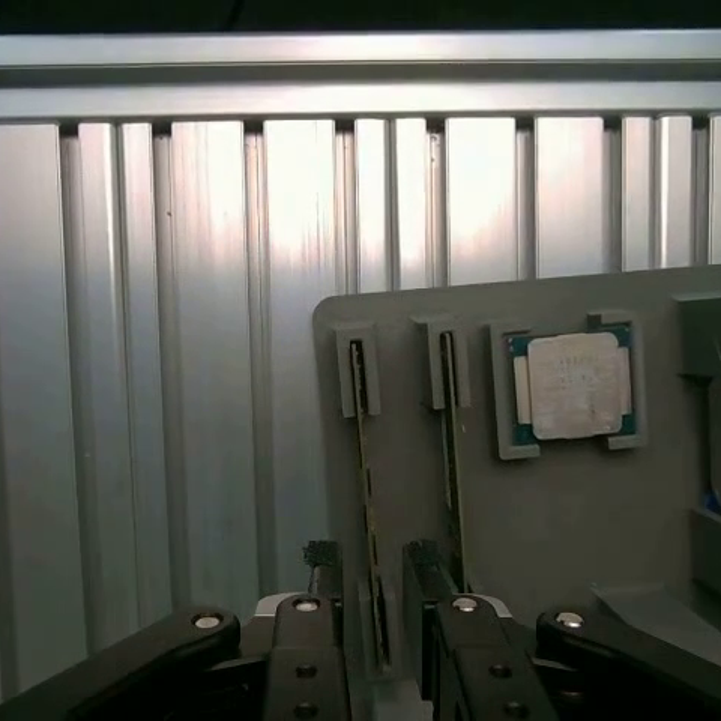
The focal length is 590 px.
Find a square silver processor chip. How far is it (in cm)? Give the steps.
Pixel: (579, 382)
Endpoints: (576, 333), (581, 437)
Size in pixels = √((581 - 576)² + (437 - 333)²) = 104 px
True size ≈ 4.3 cm
Depth = focal length · true size / size in pixels = 590 · 4.3 / 104 = 24.4 cm
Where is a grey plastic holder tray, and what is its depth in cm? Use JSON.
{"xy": [565, 517], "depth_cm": 26.1}
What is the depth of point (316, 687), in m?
0.08
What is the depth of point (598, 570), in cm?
26.4
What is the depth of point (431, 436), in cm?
25.7
